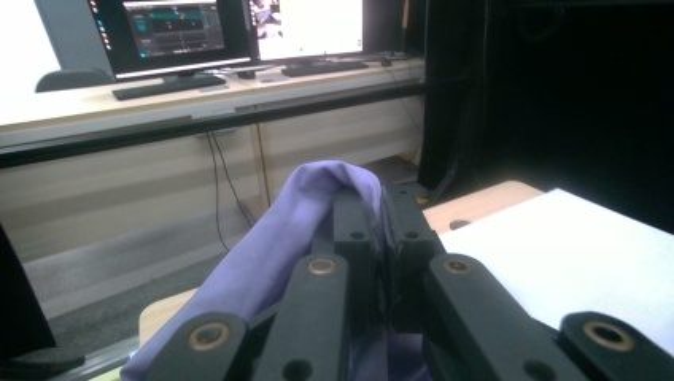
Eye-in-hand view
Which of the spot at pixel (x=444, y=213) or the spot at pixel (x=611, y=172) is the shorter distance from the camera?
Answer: The spot at pixel (x=444, y=213).
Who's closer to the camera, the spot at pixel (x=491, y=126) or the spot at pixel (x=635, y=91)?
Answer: The spot at pixel (x=635, y=91).
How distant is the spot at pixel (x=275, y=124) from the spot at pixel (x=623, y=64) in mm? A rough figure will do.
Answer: About 1208 millimeters.
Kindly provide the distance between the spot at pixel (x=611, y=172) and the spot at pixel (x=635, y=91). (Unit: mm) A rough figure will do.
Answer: About 247 millimeters.
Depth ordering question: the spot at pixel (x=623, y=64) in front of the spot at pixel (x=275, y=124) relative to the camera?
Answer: Yes.
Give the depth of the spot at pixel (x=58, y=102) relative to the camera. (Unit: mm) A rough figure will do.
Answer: About 1249 millimeters.
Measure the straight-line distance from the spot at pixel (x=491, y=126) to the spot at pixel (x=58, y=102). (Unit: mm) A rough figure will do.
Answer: About 1674 millimeters.
